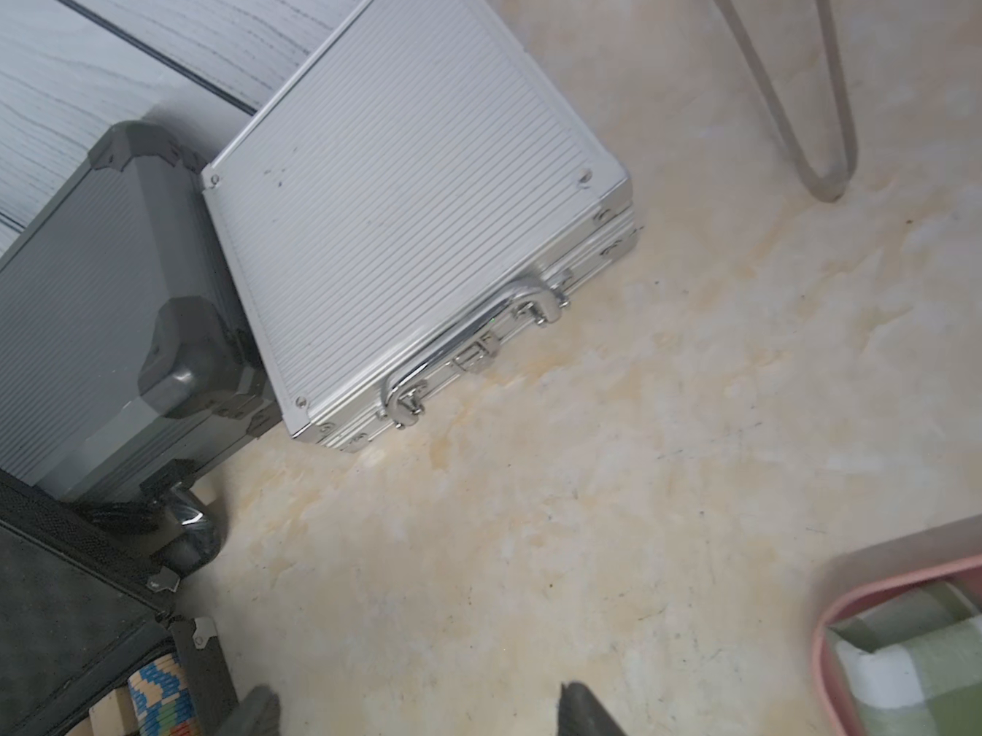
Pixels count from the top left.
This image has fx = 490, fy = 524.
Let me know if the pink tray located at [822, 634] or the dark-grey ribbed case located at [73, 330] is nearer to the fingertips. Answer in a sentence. The hand is nearer to either the pink tray or the dark-grey ribbed case located at [73, 330], and that one is the pink tray.
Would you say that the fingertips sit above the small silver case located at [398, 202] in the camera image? No.
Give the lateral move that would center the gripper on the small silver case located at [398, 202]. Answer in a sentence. For the fingers to line up with the small silver case located at [398, 202], the hand should shift 1.6 cm to the left.
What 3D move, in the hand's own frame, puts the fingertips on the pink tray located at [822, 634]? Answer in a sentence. Measured from the fingertips in the gripper's own frame, the pink tray located at [822, 634] lies 15.9 cm to the right, 7.7 cm down and 7.7 cm forward.
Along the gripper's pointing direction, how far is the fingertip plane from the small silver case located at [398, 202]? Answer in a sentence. The approach depth from the fingertips to the small silver case located at [398, 202] is about 22.4 cm.
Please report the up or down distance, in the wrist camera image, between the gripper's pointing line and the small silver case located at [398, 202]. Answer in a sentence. To bring the jaws onto the small silver case located at [398, 202] vertically in the wrist view, the gripper should travel 6.0 cm up.
